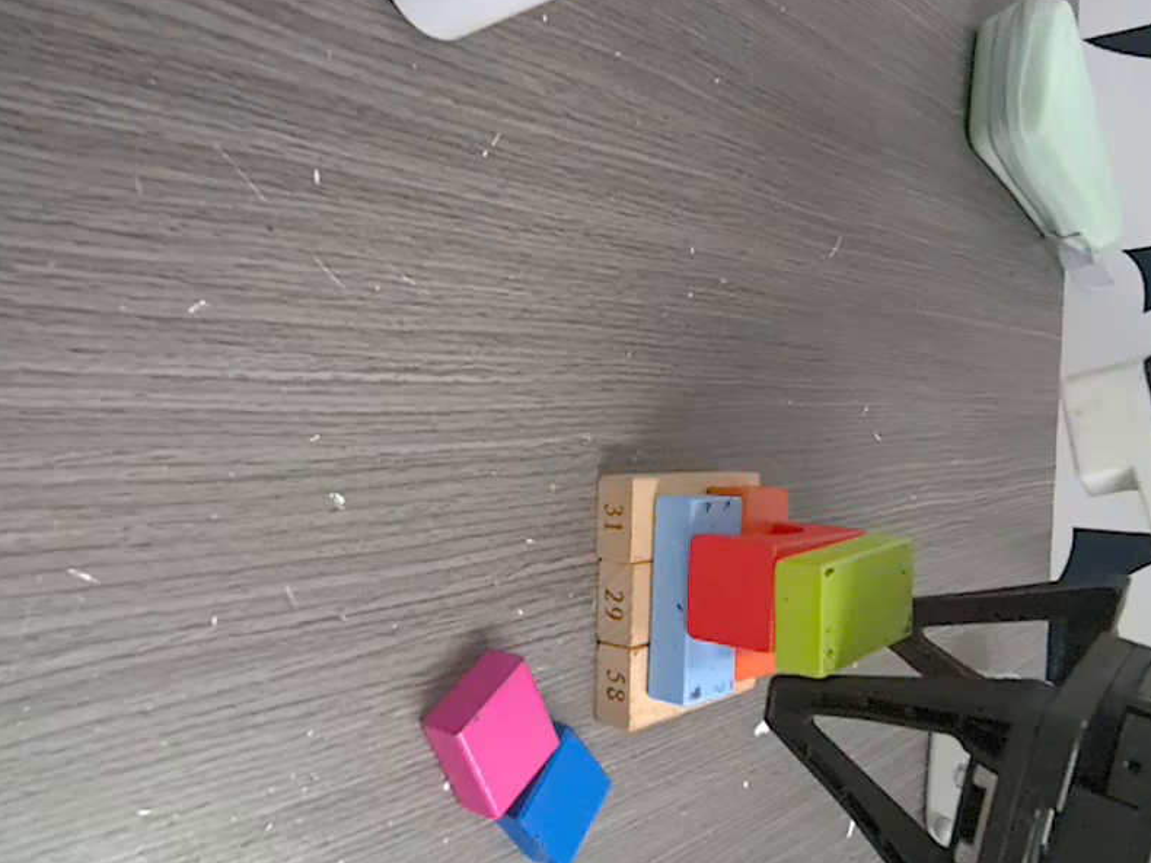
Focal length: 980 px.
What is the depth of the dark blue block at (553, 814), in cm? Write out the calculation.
Real span: about 3.3 cm
Opposite edges: (528, 855), (592, 753)
Span in pixels = sqrt((592 - 528)^2 + (855 - 753)^2) = 120 px
Depth = focal length * real span / span in pixels = 980 * 3.3 / 120 = 26.9 cm
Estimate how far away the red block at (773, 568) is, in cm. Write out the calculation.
Real span: about 3.5 cm
Opposite edges: (769, 649), (776, 524)
Span in pixels = sqrt((776 - 769)^2 + (649 - 524)^2) = 125 px
Depth = focal length * real span / span in pixels = 980 * 3.5 / 125 = 27.4 cm
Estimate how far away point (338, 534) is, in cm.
23.8
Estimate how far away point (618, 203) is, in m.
0.312
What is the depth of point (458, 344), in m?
0.263
